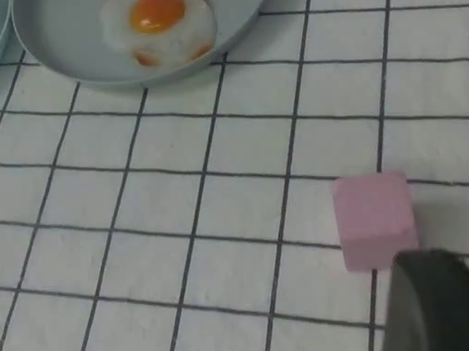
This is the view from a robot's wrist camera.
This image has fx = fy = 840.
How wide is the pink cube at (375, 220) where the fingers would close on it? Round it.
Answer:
4 centimetres or so.
